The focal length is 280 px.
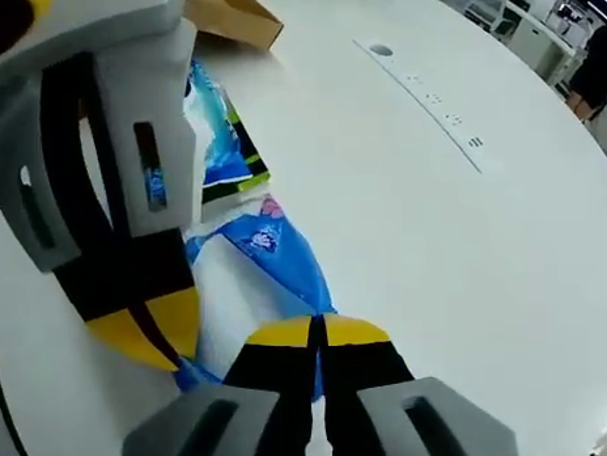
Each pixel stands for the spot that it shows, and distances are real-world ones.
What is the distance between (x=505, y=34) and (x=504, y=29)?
0.062 m

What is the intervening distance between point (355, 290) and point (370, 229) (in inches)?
2.02

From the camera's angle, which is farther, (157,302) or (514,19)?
(514,19)

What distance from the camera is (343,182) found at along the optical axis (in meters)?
0.231

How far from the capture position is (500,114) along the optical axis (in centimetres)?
32.5

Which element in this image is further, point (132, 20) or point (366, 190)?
point (366, 190)

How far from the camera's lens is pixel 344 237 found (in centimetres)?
20.9

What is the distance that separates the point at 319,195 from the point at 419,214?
8.9cm

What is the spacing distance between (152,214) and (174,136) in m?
0.024

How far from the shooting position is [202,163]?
81mm

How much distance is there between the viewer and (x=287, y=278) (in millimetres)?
145

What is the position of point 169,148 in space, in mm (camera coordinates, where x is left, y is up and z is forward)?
(39, 22, 70)

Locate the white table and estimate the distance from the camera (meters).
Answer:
(448, 239), 0.217 meters

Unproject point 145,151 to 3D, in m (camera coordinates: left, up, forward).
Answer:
(0.046, 0.021, 0.069)

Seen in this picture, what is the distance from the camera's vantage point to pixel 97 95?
5.2 centimetres

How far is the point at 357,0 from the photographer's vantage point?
479 millimetres

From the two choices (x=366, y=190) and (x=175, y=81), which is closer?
(x=175, y=81)

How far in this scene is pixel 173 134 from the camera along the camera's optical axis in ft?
0.227
